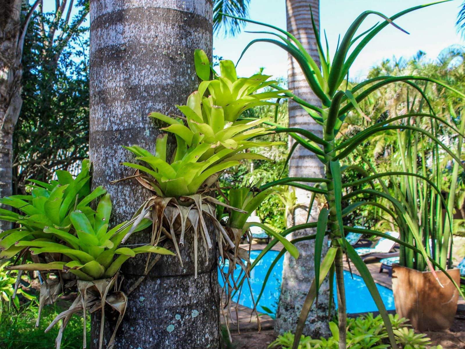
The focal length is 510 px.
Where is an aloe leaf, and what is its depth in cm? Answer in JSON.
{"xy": [301, 64], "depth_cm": 203.1}
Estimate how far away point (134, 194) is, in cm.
169.0
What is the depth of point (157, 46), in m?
1.718
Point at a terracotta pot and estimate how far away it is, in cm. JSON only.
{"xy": [425, 297], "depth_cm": 354.0}
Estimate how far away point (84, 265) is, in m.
1.573
